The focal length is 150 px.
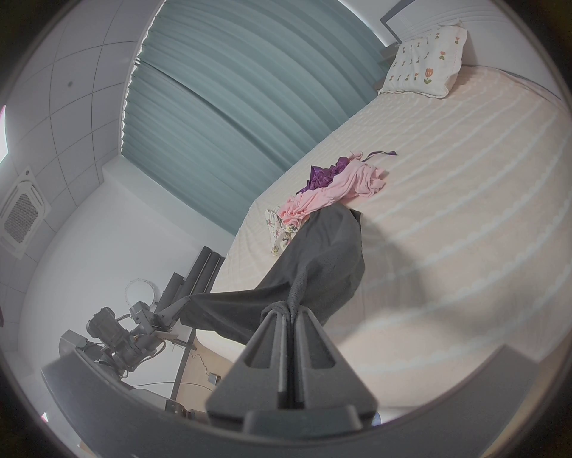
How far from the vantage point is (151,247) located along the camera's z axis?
6.470ft

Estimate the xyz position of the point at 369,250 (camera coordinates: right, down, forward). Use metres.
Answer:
(0.187, 0.046, 0.316)

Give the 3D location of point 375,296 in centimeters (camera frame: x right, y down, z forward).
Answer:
(16.8, 12.5, 25.2)

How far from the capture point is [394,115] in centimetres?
51.4

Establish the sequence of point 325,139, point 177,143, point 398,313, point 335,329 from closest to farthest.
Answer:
1. point 398,313
2. point 335,329
3. point 325,139
4. point 177,143

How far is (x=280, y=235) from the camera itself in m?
0.612

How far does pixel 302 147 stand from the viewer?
1.514 m

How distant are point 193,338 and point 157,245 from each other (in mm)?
1627

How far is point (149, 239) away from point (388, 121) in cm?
308.7

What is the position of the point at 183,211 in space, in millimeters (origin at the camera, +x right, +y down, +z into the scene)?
(-1761, -316, 2367)

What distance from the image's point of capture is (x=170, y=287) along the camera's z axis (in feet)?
6.025

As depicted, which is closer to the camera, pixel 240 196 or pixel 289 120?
pixel 289 120

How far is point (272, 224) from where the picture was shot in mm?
701

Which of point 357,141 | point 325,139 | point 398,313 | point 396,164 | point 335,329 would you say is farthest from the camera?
point 325,139

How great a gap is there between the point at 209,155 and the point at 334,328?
2111mm

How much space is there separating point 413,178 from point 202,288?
2702mm

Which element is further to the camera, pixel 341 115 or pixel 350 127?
pixel 341 115

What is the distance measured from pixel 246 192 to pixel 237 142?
0.687m

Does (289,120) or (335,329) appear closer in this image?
(335,329)

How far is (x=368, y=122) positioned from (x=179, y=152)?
7.279 feet

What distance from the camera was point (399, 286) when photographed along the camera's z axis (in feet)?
0.740

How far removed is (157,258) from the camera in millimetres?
2001

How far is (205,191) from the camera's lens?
215.3 cm
